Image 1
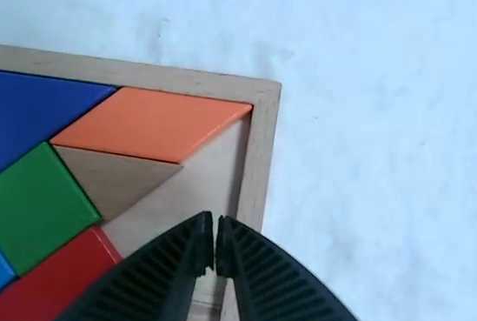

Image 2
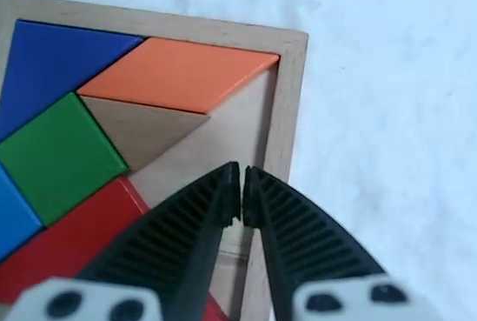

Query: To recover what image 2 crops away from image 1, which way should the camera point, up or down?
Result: up
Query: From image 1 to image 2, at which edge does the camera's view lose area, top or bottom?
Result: top
